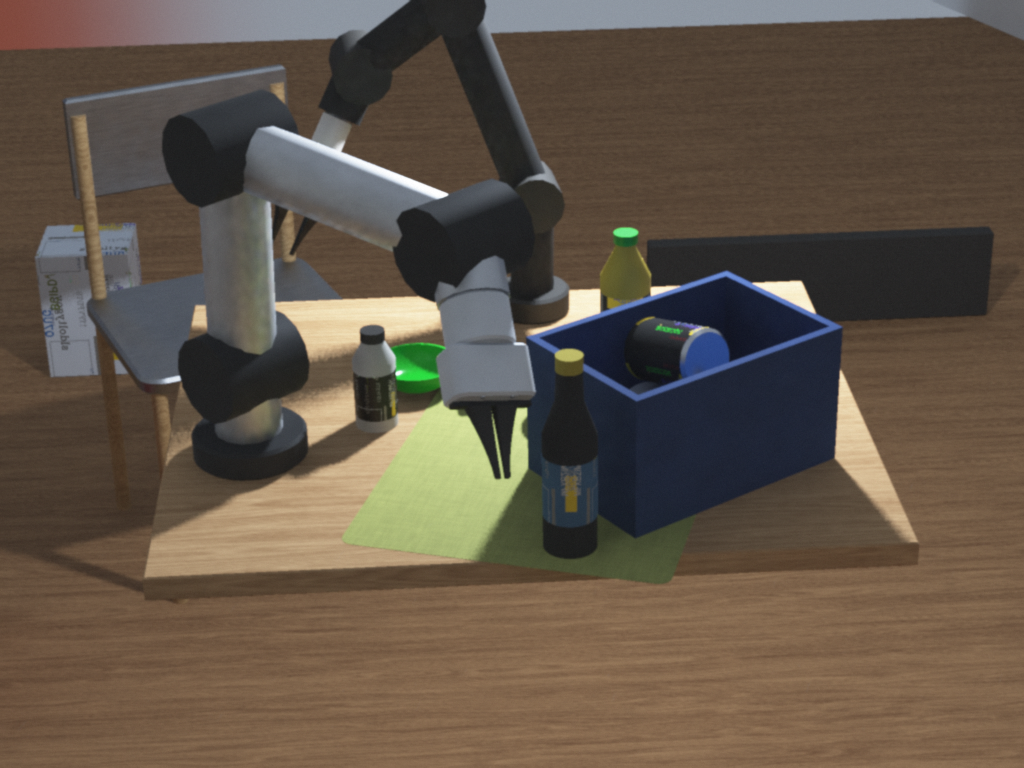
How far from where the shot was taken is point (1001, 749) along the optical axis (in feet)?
11.024

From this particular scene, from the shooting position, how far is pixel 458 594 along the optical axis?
3804mm

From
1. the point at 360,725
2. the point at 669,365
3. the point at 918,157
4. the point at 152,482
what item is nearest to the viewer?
the point at 669,365

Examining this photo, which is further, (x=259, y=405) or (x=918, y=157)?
(x=918, y=157)

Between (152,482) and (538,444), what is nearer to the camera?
(538,444)

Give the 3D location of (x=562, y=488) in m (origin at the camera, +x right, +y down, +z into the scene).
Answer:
(0.054, 0.111, 2.197)

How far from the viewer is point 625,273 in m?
2.550

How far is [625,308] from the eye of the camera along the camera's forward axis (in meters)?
2.403

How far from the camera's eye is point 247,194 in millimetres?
2266

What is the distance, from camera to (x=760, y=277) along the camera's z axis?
4.753m

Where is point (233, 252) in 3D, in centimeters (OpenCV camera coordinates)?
(-30.9, -14.6, 229.4)

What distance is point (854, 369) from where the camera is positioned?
4596 mm

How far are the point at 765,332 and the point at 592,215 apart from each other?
3.004m

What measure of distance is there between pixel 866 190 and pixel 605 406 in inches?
136.00

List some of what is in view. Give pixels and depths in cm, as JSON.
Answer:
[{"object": "can", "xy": [672, 350], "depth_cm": 233.5}]

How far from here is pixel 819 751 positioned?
3.364m

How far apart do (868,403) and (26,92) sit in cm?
314.3

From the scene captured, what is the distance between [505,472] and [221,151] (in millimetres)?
462
